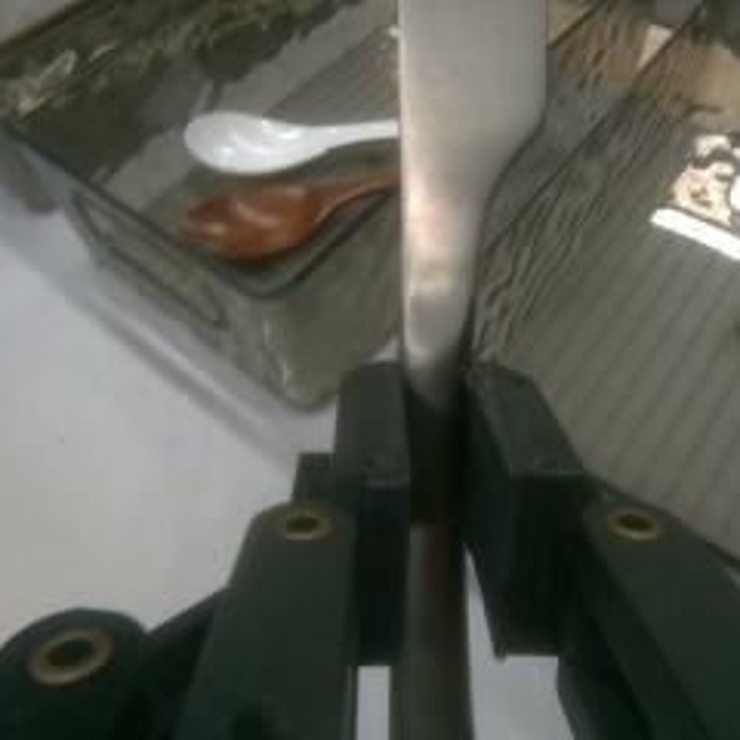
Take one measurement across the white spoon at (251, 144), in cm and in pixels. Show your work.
Real size: about 8.1 cm
Opposite edges: (186, 144), (356, 144)
Size in pixels = 356 - 186 = 170 px
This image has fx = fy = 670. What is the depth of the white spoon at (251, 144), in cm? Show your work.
Depth = focal length * real size / size in pixels = 670 * 8.1 / 170 = 31.9 cm
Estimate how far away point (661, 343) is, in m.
0.27
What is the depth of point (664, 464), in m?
0.24
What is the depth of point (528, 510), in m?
0.07
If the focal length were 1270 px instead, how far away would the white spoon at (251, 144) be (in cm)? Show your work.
Depth = focal length * real size / size in pixels = 1270 * 8.1 / 170 = 60.5 cm
